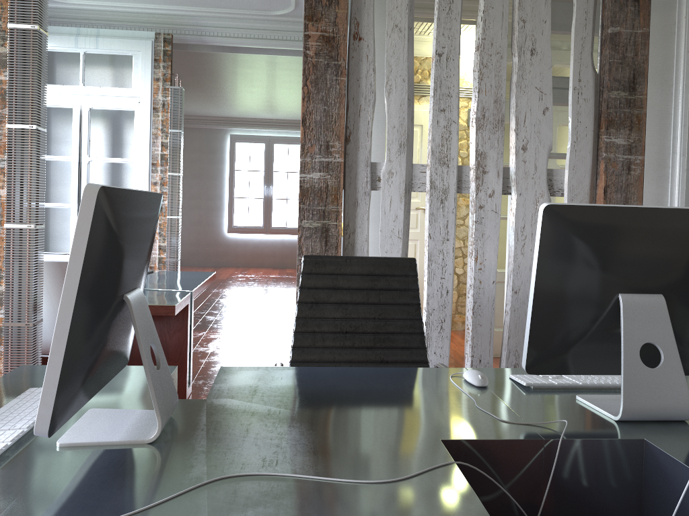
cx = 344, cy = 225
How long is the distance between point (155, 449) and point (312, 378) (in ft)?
1.84

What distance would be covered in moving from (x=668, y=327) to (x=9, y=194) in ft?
7.79

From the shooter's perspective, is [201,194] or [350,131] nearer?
[350,131]

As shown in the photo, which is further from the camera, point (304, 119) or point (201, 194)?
point (201, 194)

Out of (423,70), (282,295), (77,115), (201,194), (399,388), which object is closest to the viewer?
(399,388)

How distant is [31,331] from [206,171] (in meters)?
9.82

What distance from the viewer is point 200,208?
1199 centimetres

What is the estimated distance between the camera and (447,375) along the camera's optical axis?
1669 millimetres

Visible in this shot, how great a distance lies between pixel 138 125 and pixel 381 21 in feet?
11.3

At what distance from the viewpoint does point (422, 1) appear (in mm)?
4792

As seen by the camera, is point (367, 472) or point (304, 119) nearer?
point (367, 472)

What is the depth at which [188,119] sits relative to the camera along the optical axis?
466 inches

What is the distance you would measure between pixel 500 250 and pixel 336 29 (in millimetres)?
6176

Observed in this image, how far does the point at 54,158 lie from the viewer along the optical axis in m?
5.42

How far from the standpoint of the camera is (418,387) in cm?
154

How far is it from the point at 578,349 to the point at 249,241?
36.0ft

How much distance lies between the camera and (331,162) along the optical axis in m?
2.42

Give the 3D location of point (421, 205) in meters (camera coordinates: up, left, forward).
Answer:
(0.20, -0.78, 6.03)

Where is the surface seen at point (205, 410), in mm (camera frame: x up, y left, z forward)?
(-412, 307, 1317)

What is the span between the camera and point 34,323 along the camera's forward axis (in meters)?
2.41

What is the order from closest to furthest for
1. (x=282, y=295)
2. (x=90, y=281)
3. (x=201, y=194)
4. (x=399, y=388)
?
(x=90, y=281), (x=399, y=388), (x=282, y=295), (x=201, y=194)

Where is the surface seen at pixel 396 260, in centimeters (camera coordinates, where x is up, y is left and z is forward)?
(-13, -19, 216)

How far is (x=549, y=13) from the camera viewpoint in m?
2.53
